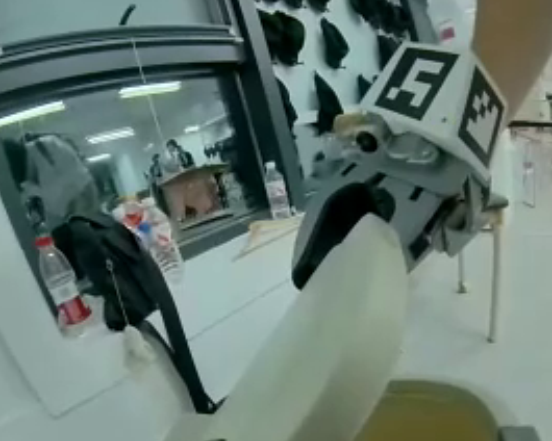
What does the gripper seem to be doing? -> It seems to be holding or moving a long, pale, curved object.
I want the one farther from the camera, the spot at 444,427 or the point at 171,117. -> the point at 171,117
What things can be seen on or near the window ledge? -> Plastic bottles and a dark bag with a strap
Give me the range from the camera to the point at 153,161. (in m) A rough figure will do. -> 1.09 m
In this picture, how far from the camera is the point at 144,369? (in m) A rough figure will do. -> 0.58 m
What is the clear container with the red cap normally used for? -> It is normally used for holding water or another drink.
